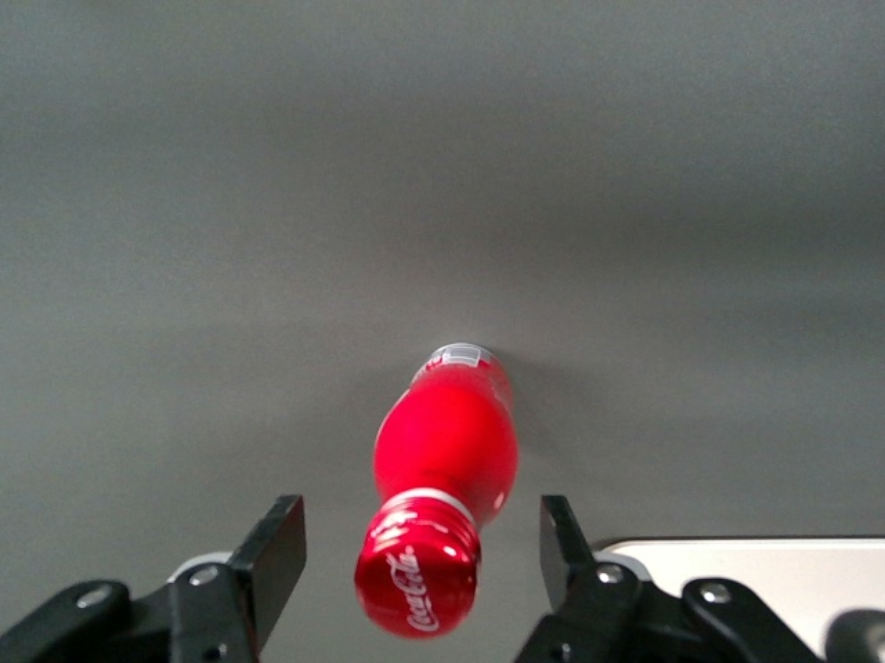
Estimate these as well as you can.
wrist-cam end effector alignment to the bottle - 0.9 cm right / 2.0 cm up.
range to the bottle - 14.8 cm.
